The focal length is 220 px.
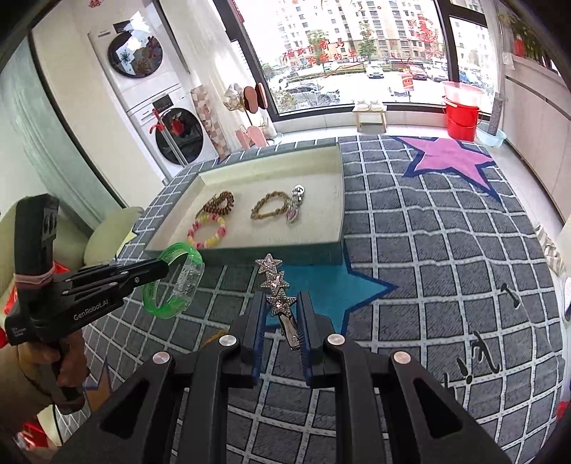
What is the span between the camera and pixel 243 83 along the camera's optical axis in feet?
5.053

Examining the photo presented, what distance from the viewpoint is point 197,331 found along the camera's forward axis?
0.214 m

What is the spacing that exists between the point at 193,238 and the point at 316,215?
0.605 ft

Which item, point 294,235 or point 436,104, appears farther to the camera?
point 436,104

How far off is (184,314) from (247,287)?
86 millimetres

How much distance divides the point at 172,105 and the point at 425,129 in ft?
6.694

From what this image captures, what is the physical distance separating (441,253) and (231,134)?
204.1cm

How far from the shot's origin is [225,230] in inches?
11.88

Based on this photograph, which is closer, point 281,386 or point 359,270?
point 281,386

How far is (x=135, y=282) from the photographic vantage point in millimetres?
161

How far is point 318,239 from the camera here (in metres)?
0.243

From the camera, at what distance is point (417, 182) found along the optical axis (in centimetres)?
25.3

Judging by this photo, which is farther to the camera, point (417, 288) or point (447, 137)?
point (447, 137)

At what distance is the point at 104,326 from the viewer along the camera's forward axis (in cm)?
26.1

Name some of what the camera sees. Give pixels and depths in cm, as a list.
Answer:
- grey checked rug (445, 257): 17.5 cm
- pink star (449, 157): 26.6 cm
- blue star (331, 289): 20.1 cm

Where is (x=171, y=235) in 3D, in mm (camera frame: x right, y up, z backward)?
(-189, 15, -349)

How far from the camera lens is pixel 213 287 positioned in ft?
0.811

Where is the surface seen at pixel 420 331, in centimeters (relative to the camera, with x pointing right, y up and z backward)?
(11.7, -7.3, -14.5)
